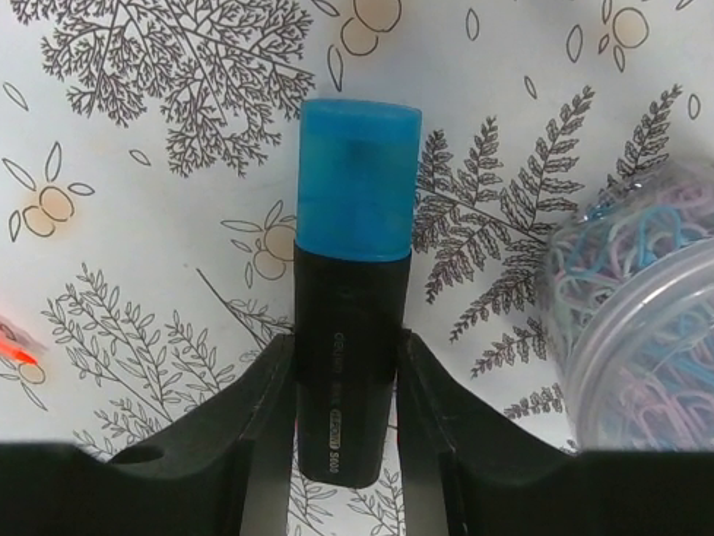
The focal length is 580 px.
How far does the camera sit from the blue cap at (358, 184)? Round it.
Answer: about 12 cm
does the camera sit more than 9 cm from the spot at pixel (552, 177)
Yes or no?
Answer: yes
Distance of the spot at pixel (222, 85) from the lens? Round it.
Answer: about 13 cm
What's nearer the camera in this picture, the spot at pixel (549, 136) or the spot at pixel (130, 378)?
Answer: the spot at pixel (549, 136)
Estimate how far from the lens the spot at pixel (267, 508) is. Round it.
Answer: about 9 cm
Depth estimate for the spot at pixel (227, 454), please. Round it.
Answer: about 7 cm
Quick one: depth of the spot at pixel (5, 237)? Round it.
Answer: about 16 cm
